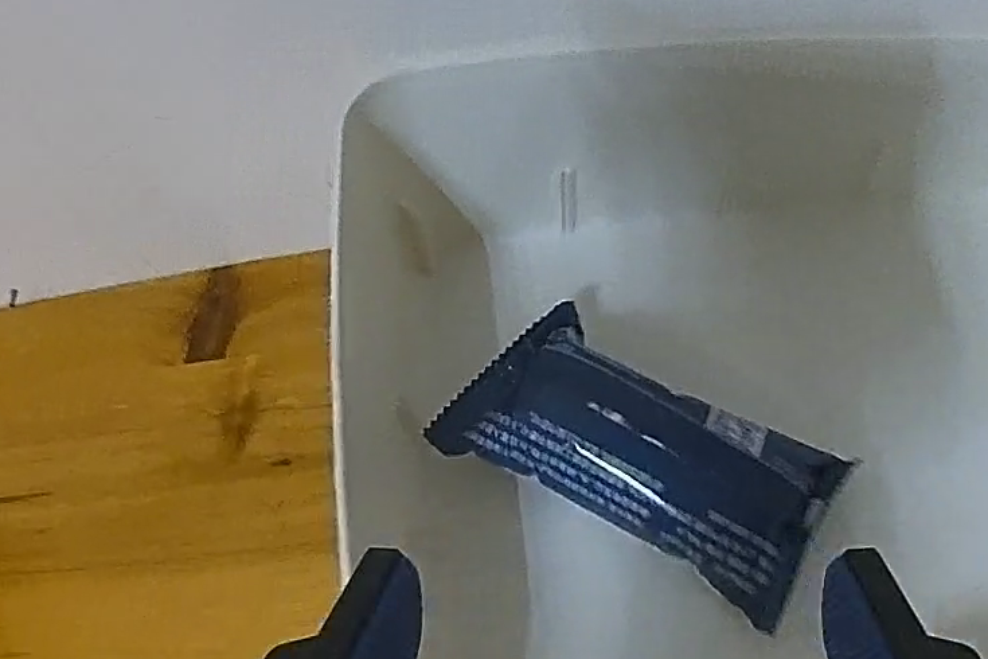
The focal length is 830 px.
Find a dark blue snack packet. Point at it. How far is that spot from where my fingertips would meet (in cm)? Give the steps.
Where the fingertips would meet: pixel (613, 572), depth ≈ 13.1 cm
Dark blue snack packet: pixel (640, 486), depth ≈ 24.3 cm
Ahead = object depth - fingertip depth = 24.3 - 13.1 = 11.2 cm
Right of the fingertips ≈ 0.8 cm
Down from the fingertips ≈ 0.4 cm
Total distance = √(ahead² + right² + down²) = √(11.2² + 0.8² + 0.4²) = 11.2 cm
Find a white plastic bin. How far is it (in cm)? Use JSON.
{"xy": [398, 156], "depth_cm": 25.5}
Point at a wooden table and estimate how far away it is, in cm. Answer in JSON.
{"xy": [75, 479], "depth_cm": 26.3}
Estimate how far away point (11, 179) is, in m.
0.24
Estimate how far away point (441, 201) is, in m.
0.28
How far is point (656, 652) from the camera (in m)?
0.24
